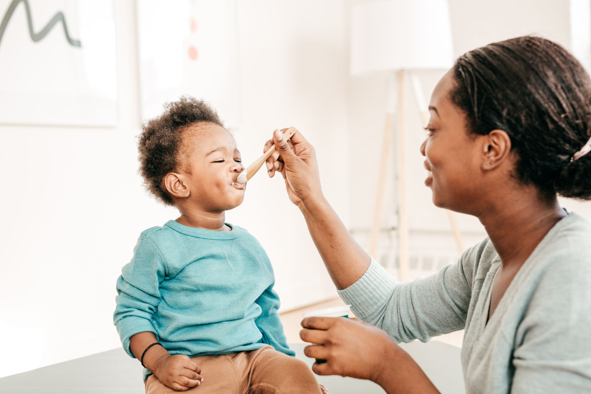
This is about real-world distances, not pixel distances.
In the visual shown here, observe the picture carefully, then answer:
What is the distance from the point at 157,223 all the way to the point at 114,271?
32 cm

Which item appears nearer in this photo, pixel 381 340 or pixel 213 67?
pixel 381 340

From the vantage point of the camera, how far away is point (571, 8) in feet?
9.41

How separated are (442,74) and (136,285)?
2.76 metres

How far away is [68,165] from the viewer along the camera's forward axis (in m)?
2.29

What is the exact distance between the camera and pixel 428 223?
11.7 feet

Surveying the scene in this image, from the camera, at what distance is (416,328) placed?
1156mm

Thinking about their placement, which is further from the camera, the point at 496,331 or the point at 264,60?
the point at 264,60

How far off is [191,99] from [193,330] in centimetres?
62

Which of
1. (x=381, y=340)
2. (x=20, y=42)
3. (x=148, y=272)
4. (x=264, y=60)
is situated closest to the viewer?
(x=381, y=340)

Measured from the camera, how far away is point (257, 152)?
3.12 meters

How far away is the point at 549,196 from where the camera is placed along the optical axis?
0.85 m

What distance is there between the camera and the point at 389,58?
2.87 metres

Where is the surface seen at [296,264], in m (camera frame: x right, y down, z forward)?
(0.00, 0.43, 3.44)

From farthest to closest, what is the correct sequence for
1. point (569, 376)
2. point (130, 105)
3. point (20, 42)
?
1. point (130, 105)
2. point (20, 42)
3. point (569, 376)

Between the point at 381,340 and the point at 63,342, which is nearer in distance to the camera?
the point at 381,340

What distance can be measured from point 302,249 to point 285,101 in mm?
939

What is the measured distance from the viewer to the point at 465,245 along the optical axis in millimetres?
3328

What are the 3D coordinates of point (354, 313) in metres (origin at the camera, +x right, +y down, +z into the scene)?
(0.13, 0.26, 1.20)

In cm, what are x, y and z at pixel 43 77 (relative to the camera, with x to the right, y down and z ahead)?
(-100, -48, 217)

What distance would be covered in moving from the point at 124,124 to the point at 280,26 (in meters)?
1.25

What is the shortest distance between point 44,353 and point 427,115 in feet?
7.31

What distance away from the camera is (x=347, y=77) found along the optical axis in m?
3.80
